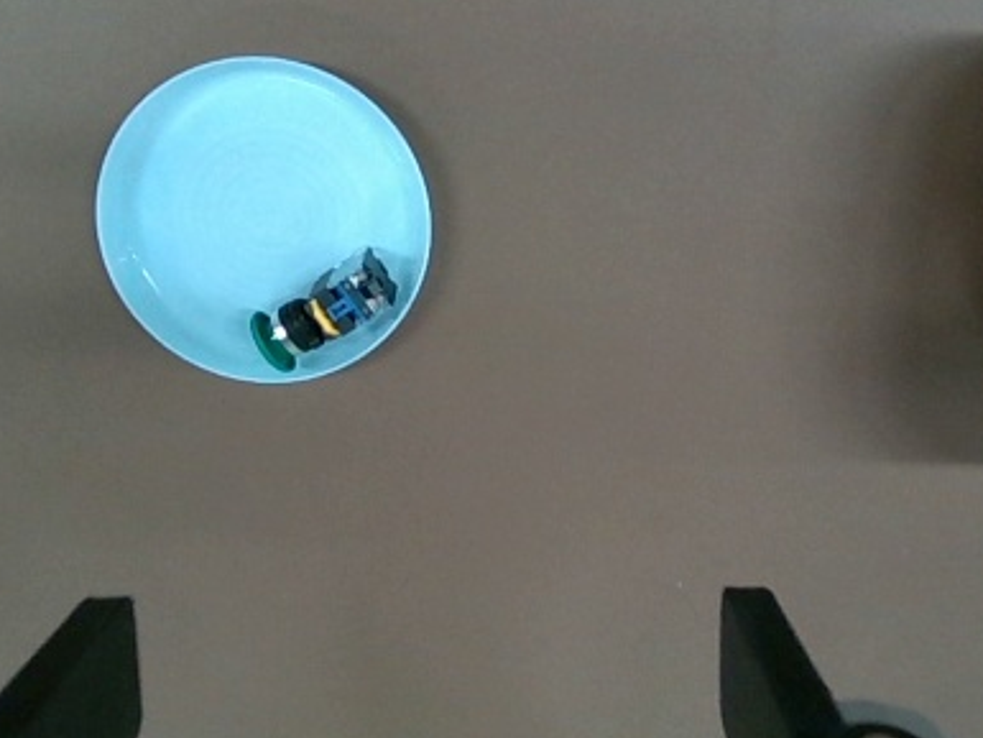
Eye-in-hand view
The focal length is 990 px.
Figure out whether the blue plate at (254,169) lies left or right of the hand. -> left
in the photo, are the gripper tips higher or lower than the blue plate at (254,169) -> lower
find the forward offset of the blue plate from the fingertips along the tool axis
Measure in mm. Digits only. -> 396
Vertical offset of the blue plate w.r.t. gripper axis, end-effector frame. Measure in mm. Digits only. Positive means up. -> +66
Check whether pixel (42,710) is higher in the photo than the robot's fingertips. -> no
